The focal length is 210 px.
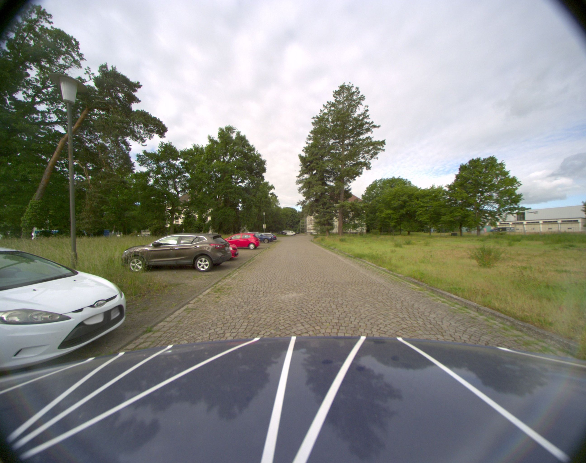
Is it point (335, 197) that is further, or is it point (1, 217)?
point (335, 197)

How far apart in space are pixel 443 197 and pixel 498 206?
8985 mm

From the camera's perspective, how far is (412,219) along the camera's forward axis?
147 feet

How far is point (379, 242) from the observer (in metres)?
24.4

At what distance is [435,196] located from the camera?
3898cm

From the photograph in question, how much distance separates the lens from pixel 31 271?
10.8 feet

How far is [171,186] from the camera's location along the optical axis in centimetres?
3658

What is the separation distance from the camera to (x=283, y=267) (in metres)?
9.36

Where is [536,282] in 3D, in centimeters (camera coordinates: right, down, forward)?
(675, 135, 573)

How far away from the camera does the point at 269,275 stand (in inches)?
310

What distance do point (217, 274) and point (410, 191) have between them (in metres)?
44.6

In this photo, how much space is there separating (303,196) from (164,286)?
141 ft

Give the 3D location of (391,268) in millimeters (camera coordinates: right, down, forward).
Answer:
(4001, 1424, 8502)

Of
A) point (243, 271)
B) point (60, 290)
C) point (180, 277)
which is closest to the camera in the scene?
point (60, 290)

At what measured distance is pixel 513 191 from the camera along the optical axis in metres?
24.9

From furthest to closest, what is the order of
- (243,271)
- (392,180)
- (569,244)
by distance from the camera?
(392,180) → (569,244) → (243,271)

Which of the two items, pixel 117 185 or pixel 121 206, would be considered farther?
pixel 121 206

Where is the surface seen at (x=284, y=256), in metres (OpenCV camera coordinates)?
(-0.68, 1.50, 13.78)

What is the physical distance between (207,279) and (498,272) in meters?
10.7

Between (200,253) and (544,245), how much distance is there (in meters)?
25.7

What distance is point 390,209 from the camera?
44.1 m

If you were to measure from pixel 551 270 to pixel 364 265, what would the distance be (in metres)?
6.74

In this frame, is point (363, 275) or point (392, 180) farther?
point (392, 180)
